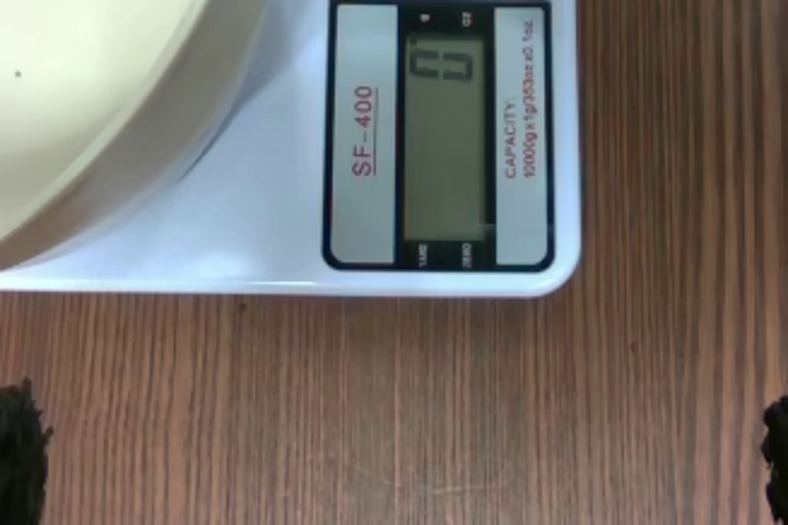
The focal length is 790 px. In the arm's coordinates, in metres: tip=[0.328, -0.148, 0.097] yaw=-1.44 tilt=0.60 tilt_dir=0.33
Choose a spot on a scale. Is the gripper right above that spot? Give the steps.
Scale: at (379, 184)
Where the gripper would land: (476, 349)
Error right in the image: about -0.022 m
Error up in the image: about 0.041 m
Image right, in the arm's axes = (cos(yaw), sin(yaw)) = (cos(-1.44), sin(-1.44)) = (0.130, -0.991)
Image up, in the arm's axes = (-sin(yaw), cos(yaw)) = (0.991, 0.130)
Move = error right * image right + error up * image up = -0.022 * (0.130, -0.991) + 0.041 * (0.991, 0.130) = (0.038, 0.027) m
Goal = tip + move = (0.328, -0.148) + (0.038, 0.027) = (0.366, -0.121) m
Distance to move = sqrt(0.038^2 + 0.027^2) = 0.047 m
Lined up (within 0.02 m)? 0.047 >= 0.02, so no
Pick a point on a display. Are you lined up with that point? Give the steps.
Display: at (442, 59)
Where the gripper would land: (476, 349)
Error right in the image: about -0.008 m
Error up in the image: about 0.073 m
Image right, in the arm's axes = (cos(yaw), sin(yaw)) = (cos(-1.44), sin(-1.44)) = (0.130, -0.991)
Image up, in the arm's axes = (-sin(yaw), cos(yaw)) = (0.991, 0.130)
Move = error right * image right + error up * image up = -0.008 * (0.130, -0.991) + 0.073 * (0.991, 0.130) = (0.071, 0.017) m
Goal = tip + move = (0.328, -0.148) + (0.071, 0.017) = (0.399, -0.131) m
Distance to move = sqrt(0.071^2 + 0.017^2) = 0.073 m
Lined up (within 0.02 m)? 0.073 >= 0.02, so no
